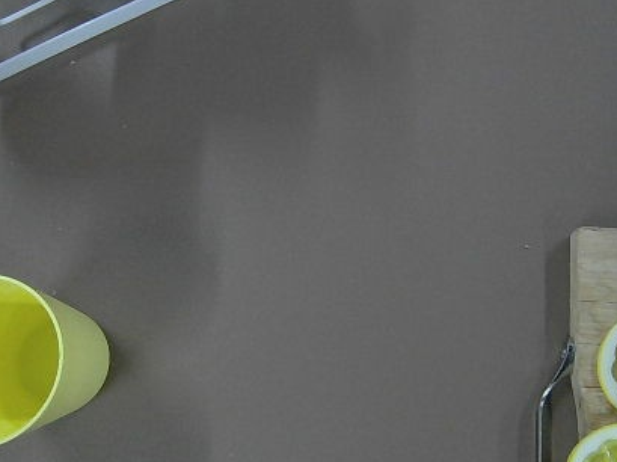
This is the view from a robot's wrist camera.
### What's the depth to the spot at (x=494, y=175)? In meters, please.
0.393 m.

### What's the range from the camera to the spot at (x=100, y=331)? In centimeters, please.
39.4 cm.

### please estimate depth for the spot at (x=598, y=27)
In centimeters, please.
40.4 cm.

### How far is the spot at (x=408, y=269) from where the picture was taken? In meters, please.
0.388 m.

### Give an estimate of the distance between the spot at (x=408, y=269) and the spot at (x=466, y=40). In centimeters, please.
14.1 cm.

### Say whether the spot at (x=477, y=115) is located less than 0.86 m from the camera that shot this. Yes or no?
Yes.

